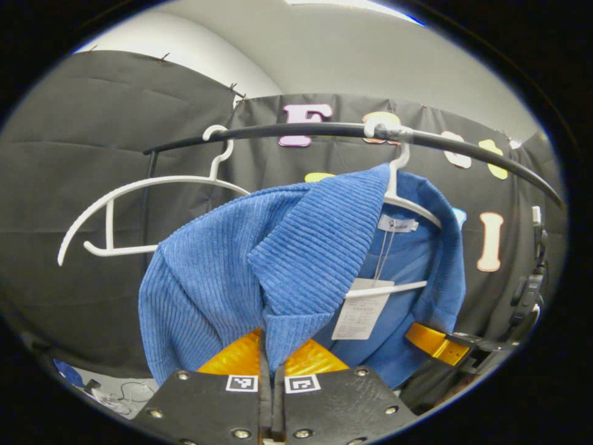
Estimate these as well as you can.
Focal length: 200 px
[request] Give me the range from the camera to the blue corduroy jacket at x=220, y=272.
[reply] 12.3 cm
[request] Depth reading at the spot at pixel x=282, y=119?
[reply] 98.9 cm
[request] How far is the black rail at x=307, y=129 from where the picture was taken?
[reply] 20.2 cm
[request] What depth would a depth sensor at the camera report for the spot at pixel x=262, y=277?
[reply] 11.1 cm
